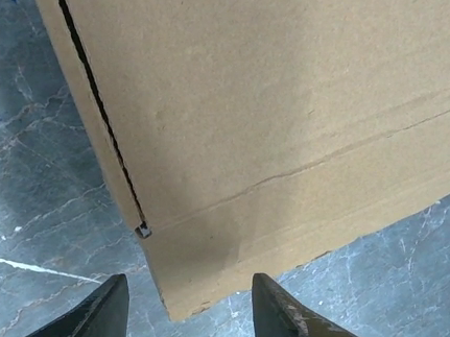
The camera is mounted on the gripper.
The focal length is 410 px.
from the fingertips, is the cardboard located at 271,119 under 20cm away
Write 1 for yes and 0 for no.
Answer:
1
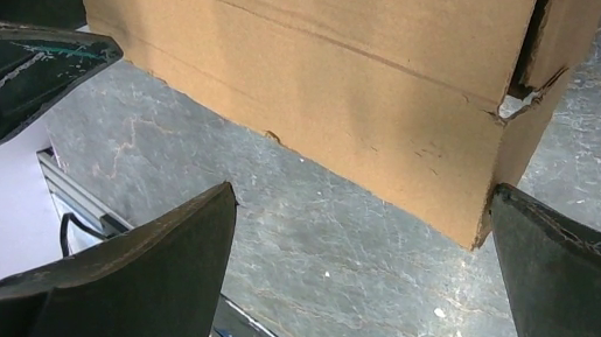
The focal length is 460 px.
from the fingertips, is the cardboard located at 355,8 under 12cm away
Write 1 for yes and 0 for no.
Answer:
1
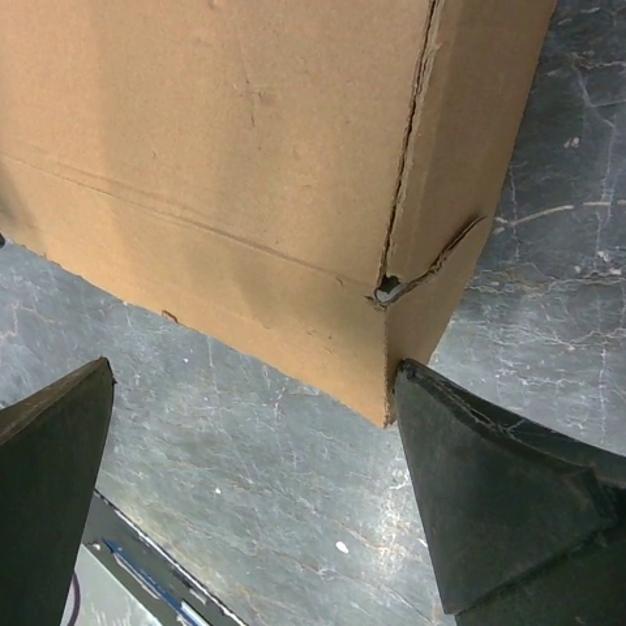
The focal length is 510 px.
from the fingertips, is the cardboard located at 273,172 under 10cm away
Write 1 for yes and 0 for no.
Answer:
1
